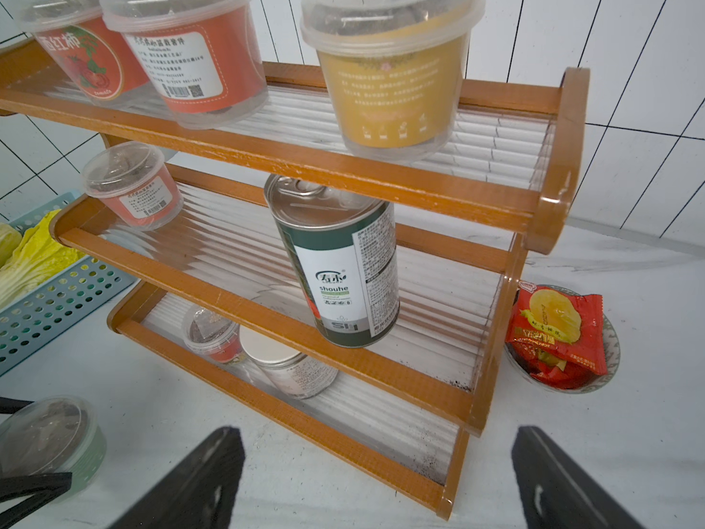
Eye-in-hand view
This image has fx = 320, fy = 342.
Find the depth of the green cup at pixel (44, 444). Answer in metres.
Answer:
The camera is separated from the green cup at pixel (44, 444) by 0.306 metres.
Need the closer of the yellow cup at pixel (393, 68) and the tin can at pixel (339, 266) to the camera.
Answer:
Between the yellow cup at pixel (393, 68) and the tin can at pixel (339, 266), the one more in the foreground is the yellow cup.
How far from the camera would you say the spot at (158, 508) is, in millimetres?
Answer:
The depth of the spot at (158, 508) is 68 millimetres.
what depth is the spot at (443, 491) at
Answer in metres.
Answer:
The spot at (443, 491) has a depth from the camera of 0.293 metres.
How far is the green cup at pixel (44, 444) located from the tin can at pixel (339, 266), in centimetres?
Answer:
The estimated distance from the tin can at pixel (339, 266) to the green cup at pixel (44, 444) is 32.3 centimetres.
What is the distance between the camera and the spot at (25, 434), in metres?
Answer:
The spot at (25, 434) lies at roughly 0.311 metres from the camera.
